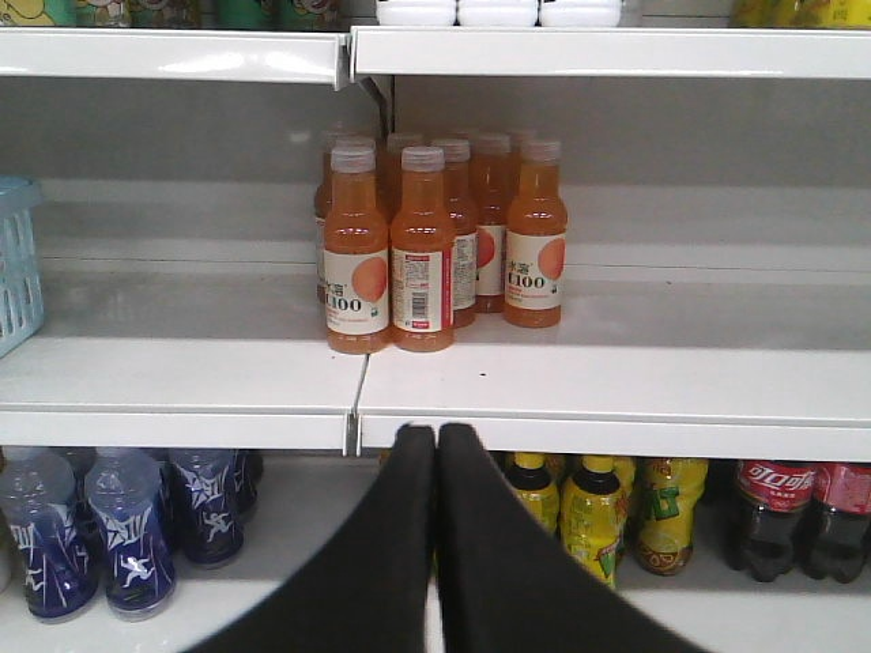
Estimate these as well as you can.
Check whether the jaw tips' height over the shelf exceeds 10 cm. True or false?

True

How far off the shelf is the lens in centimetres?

30.3

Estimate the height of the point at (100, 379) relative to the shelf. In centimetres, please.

0.0

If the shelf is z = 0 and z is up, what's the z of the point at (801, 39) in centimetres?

29.6

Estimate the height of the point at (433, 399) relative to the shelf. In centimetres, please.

0.0

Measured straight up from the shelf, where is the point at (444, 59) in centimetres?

28.1

